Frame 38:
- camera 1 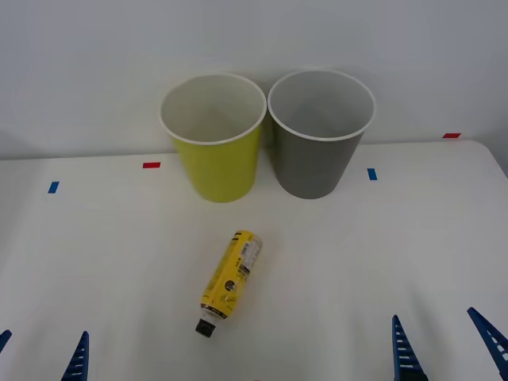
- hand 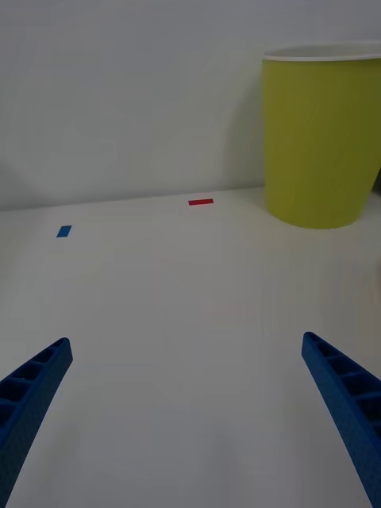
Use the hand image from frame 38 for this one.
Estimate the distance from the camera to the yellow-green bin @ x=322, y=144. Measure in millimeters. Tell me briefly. The depth is 395 mm.
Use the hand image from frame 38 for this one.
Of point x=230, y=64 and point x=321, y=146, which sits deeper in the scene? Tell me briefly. Point x=230, y=64 is further.
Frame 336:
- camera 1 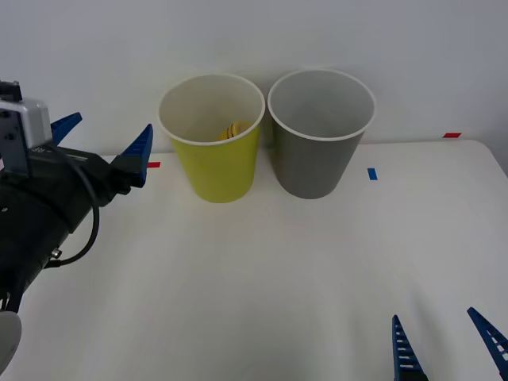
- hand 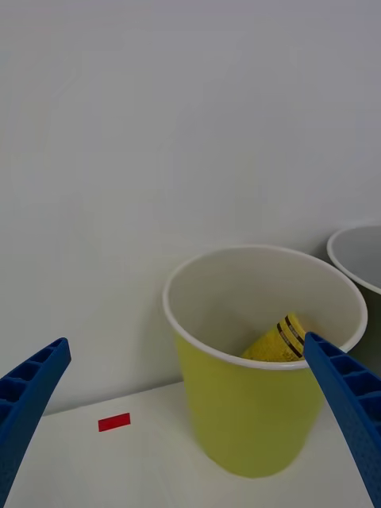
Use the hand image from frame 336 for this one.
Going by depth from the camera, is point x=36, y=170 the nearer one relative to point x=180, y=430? Yep
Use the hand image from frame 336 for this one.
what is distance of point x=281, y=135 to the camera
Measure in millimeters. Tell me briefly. The camera is 380 mm from point x=281, y=135.
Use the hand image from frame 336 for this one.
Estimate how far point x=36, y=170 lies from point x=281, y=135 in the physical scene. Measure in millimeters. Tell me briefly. Somewhere around 284 mm.
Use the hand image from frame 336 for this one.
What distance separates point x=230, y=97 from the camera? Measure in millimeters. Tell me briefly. It's 348 mm away.
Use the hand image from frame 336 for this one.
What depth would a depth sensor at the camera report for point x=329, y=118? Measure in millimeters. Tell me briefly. Depth: 389 mm.
